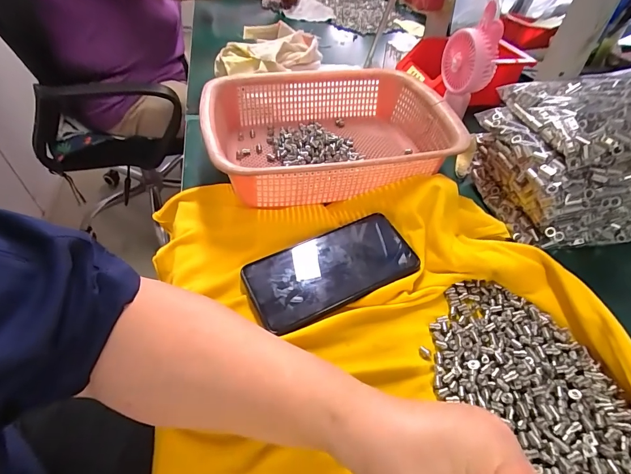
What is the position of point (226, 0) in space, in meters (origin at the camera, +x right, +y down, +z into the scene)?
(-0.231, -0.611, 0.932)

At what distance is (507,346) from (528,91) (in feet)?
0.866

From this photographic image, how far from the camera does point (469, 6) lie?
2.258ft

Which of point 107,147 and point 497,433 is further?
point 107,147

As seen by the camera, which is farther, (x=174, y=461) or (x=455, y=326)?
(x=455, y=326)

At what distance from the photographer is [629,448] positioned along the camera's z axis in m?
0.253

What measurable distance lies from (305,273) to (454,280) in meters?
0.279

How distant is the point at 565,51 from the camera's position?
38.5 cm

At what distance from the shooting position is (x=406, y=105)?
0.511 metres

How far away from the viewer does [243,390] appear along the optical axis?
20.5 centimetres

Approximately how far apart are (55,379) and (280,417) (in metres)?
0.152

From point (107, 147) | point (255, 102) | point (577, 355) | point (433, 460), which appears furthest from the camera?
point (107, 147)

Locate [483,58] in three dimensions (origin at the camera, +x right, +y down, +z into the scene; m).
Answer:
(0.204, -0.217, 0.437)

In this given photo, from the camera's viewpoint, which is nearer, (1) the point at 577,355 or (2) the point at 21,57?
(1) the point at 577,355

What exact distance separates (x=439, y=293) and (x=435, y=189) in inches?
4.26

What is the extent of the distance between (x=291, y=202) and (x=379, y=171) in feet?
0.330

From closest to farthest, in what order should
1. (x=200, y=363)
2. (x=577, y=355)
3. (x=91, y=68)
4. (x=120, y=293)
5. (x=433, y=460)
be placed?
(x=433, y=460), (x=200, y=363), (x=120, y=293), (x=577, y=355), (x=91, y=68)

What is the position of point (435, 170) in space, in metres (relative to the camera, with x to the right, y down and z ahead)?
(0.136, -0.075, 0.406)

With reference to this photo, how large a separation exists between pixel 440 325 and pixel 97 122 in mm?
1068

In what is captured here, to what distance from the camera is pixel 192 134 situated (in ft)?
1.648

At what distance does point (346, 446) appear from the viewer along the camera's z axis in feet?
0.601

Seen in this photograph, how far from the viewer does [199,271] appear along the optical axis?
352 millimetres

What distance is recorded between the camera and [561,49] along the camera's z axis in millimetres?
386
